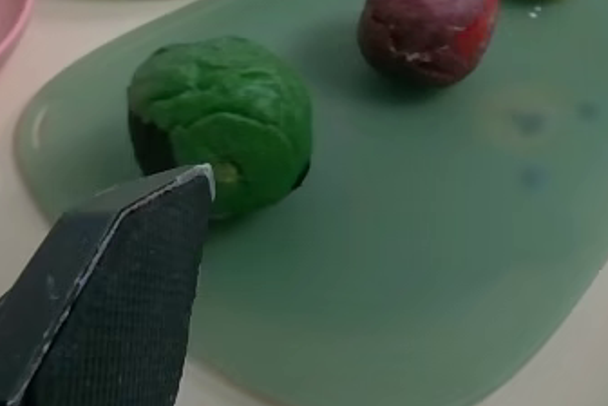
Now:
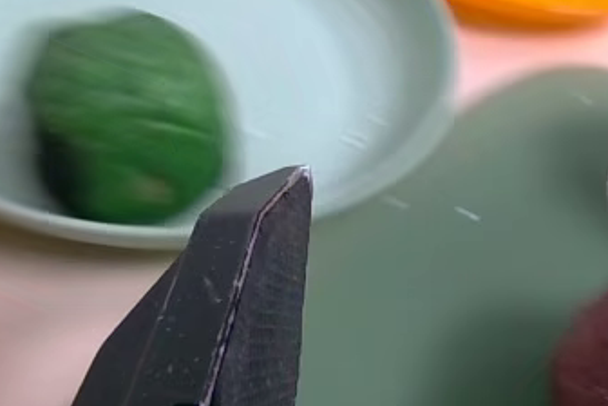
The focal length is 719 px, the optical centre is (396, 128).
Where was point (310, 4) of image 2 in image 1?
out of view
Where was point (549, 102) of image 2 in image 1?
out of view
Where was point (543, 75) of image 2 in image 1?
out of view
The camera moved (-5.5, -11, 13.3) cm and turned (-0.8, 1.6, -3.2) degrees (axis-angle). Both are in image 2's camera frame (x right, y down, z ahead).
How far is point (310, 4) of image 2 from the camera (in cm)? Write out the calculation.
Match in image 1: out of view, so can't triangulate
Depth by eye: about 28.7 cm
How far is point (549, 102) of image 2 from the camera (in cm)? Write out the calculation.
Match in image 1: out of view, so can't triangulate
Depth by eye: about 27.6 cm
